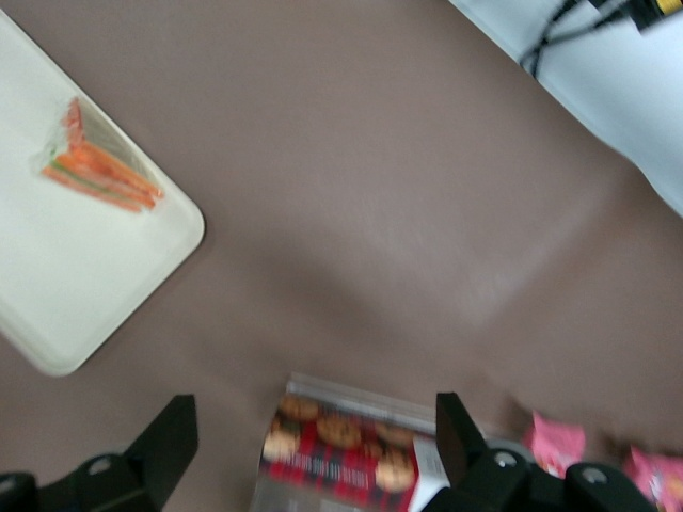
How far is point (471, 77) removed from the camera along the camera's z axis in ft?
1.544

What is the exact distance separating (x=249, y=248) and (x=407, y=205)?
0.625 feet

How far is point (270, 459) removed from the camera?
1.228 ft

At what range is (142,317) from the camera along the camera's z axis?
0.487m

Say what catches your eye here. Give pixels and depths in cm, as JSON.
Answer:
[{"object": "tray", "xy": [64, 288], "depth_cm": 48.5}, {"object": "pink snack packets", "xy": [555, 440], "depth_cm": 42.1}, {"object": "red plaid cookie box", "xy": [348, 453], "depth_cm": 37.7}]

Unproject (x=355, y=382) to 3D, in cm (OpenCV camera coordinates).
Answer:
(1.1, 14.8, 48.4)

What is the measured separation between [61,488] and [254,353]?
39.7cm

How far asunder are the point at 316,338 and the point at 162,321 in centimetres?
18.4

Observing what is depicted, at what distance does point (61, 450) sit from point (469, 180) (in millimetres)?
585

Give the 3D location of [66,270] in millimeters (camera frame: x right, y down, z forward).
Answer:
(-332, 16, 484)

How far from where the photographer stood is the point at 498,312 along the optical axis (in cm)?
47.8

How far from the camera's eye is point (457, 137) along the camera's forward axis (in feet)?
1.552

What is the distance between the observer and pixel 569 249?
18.68 inches

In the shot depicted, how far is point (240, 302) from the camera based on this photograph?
484 mm

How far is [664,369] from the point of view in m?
0.476
